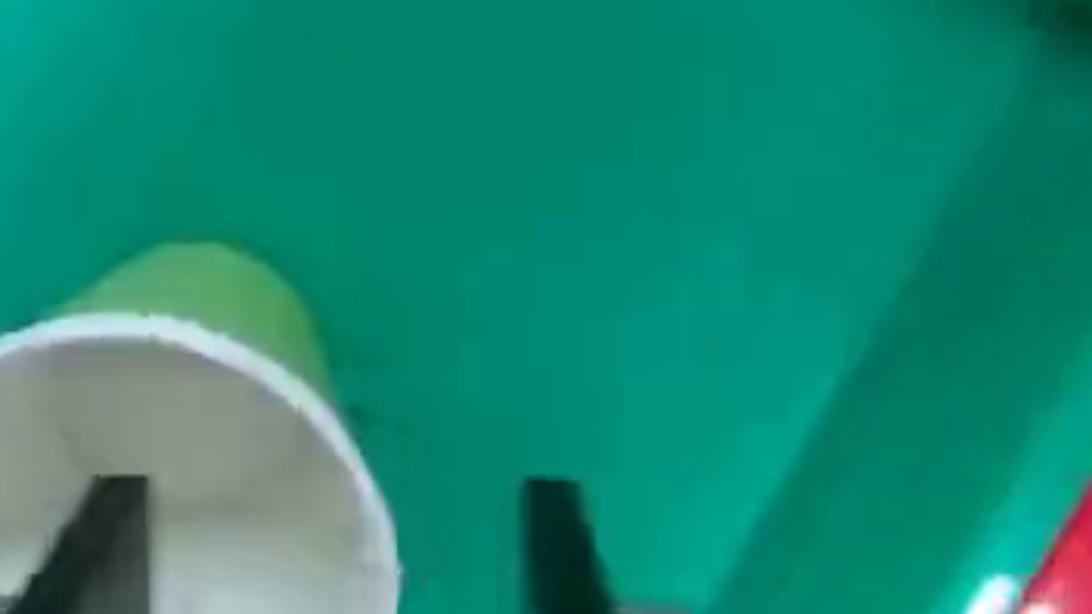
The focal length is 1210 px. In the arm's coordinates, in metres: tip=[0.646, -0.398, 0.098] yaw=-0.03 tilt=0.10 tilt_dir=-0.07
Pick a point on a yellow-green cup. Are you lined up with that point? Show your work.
Yellow-green cup: at (231, 454)
Where the gripper would land: (337, 515)
Gap right in the picture ≈ -0.018 m
Gap up in the picture ≈ -0.011 m (measured in the arm's xy plane; from this camera angle, the point appears above the landing spot)
Picture right, in the arm's axes = (cos(yaw), sin(yaw)) = (cos(-0.03), sin(-0.03)) = (1.000, -0.030)
Picture up, in the arm's axes = (-sin(yaw), cos(yaw)) = (0.030, 1.000)
Move = gap right × picture right + gap up × picture up = -0.018 × (1.000, -0.030) + (-0.011) × (0.030, 1.000) = (-0.018, -0.010) m
Target = tip + move = (0.646, -0.398) + (-0.018, -0.010) = (0.628, -0.408) m
Distance to move = √((-0.018)² + (-0.010)²) = 0.021 m
Lined up (within 0.02 m)? 0.021 ≥ 0.02, so no
